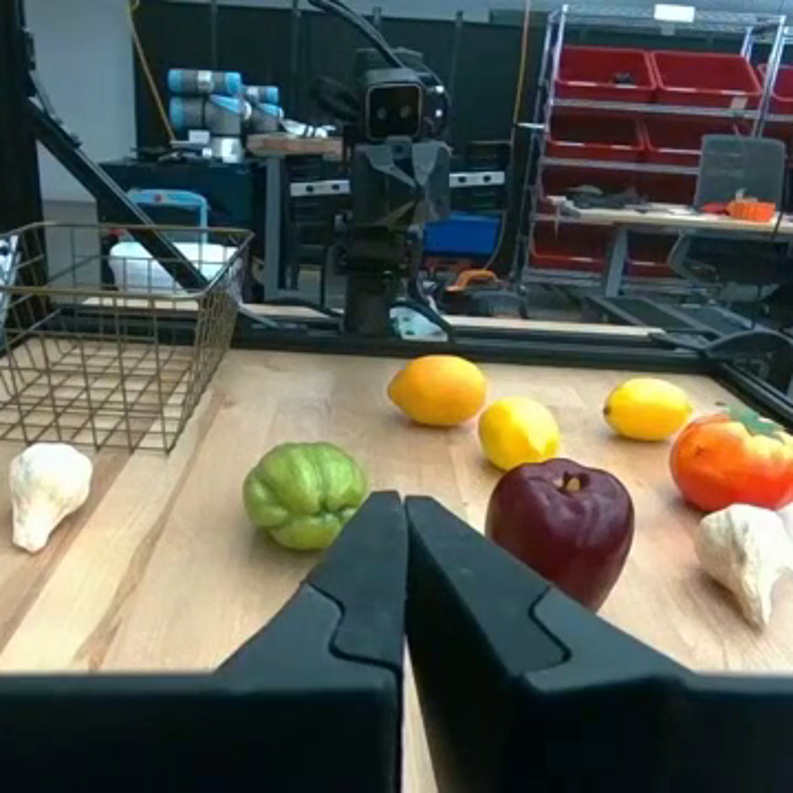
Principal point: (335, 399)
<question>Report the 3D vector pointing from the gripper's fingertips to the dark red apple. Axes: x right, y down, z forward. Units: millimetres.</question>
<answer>(92, 31, 222)</answer>
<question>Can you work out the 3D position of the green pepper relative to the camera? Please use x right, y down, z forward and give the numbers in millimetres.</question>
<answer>(-21, 48, 387)</answer>
